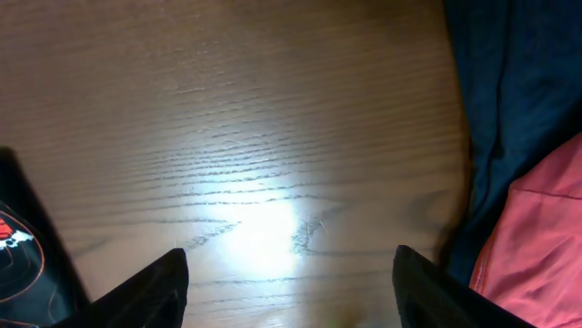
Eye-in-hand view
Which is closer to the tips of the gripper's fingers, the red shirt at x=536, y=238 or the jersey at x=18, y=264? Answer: red shirt
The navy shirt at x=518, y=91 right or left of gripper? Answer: right
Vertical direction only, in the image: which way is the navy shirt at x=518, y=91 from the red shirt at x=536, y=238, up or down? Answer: up
